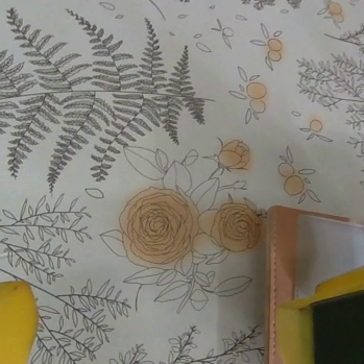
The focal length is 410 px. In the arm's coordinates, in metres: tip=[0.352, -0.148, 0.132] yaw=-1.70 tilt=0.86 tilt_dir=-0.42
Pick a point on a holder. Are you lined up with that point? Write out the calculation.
Holder: at (284, 273)
Spot straight below the gripper: (160, 300)
Error right in the picture ≈ 0.061 m
Error up in the picture ≈ 0.012 m
Picture right, in the arm's axes = (cos(yaw), sin(yaw)) = (cos(-1.70), sin(-1.70)) = (-0.129, -0.992)
Picture up, in the arm's axes = (-sin(yaw), cos(yaw)) = (0.992, -0.129)
Move = error right × picture right + error up × picture up = 0.061 × (-0.129, -0.992) + 0.012 × (0.992, -0.129) = (0.004, -0.062) m
Goal = tip + move = (0.352, -0.148) + (0.004, -0.062) = (0.356, -0.210) m
Distance to move = √(0.004² + (-0.062)²) = 0.062 m
Lined up (within 0.02 m)? 0.062 ≥ 0.02, so no
